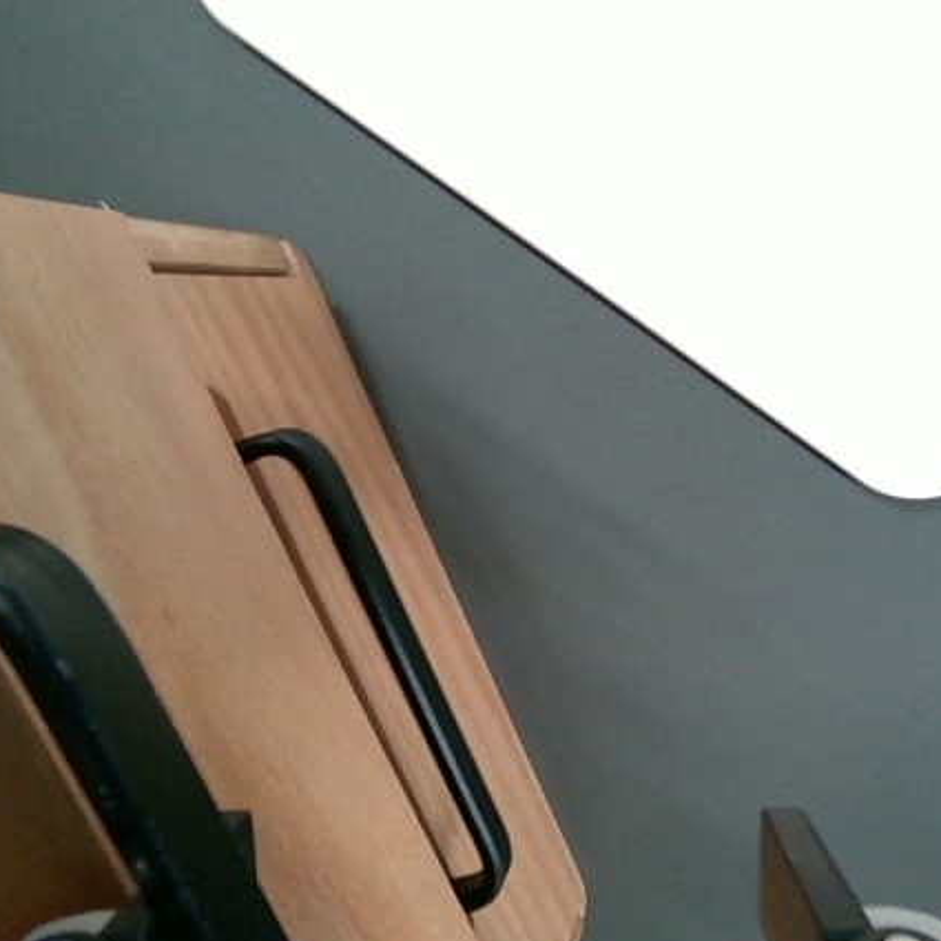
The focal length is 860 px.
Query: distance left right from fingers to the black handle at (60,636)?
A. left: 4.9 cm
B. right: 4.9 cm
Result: A
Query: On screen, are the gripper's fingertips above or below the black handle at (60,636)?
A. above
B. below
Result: B
